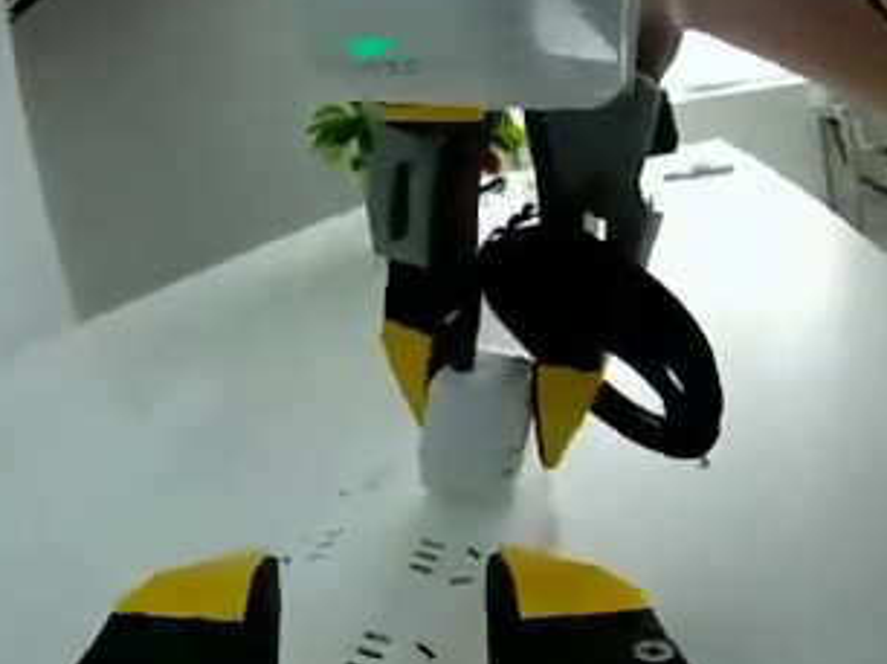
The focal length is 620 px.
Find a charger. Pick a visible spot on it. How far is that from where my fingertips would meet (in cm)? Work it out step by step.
Where the fingertips would meet: pixel (354, 511), depth ≈ 12.4 cm
Charger: pixel (471, 421), depth ≈ 21.5 cm
Forward = object depth - fingertip depth = 21.5 - 12.4 = 9.1 cm
Right of the fingertips ≈ 4.0 cm
Down from the fingertips ≈ 0.3 cm
Distance = sqrt(forward^2 + right^2 + down^2) = sqrt(9.1^2 + 4.0^2 + 0.3^2) = 9.9 cm
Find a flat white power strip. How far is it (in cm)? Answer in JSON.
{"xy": [384, 662], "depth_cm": 16.8}
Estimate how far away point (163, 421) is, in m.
0.451
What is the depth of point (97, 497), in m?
0.339
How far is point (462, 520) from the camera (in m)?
0.244
